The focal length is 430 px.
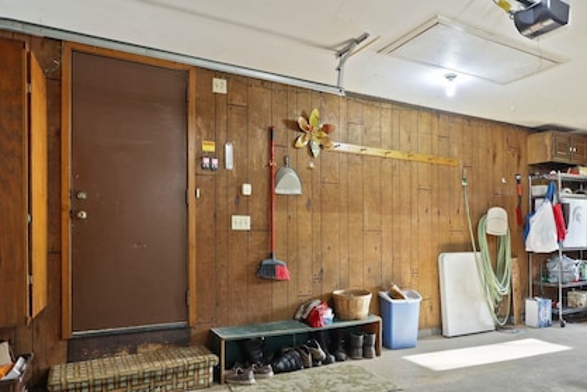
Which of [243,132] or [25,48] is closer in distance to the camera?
[25,48]

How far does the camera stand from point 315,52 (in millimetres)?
3714

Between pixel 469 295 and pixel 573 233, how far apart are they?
194cm

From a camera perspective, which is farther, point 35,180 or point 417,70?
point 417,70

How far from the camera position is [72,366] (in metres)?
3.39

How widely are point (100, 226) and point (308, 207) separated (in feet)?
6.27

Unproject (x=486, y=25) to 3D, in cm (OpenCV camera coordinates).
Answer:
(139, -121, 307)

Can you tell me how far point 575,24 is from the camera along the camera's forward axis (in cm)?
302

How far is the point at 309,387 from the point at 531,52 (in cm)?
330

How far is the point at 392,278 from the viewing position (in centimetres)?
492

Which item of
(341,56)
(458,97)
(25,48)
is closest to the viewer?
(25,48)

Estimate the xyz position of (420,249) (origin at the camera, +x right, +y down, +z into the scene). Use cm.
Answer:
(158, 66, 514)

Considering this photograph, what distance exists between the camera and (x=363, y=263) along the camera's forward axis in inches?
188

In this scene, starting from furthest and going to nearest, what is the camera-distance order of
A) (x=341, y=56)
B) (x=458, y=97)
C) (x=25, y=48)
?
(x=458, y=97)
(x=341, y=56)
(x=25, y=48)

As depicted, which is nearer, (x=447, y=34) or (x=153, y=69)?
(x=447, y=34)

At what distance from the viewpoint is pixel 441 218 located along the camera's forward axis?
210 inches

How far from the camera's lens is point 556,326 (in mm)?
5359

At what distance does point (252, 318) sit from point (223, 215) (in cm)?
102

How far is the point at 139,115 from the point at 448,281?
389 cm

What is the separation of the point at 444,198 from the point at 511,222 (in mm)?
1309

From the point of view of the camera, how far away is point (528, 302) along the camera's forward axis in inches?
217

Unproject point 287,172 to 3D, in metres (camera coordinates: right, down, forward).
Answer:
(-0.05, -0.23, 4.38)

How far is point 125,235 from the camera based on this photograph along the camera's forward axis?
12.2ft
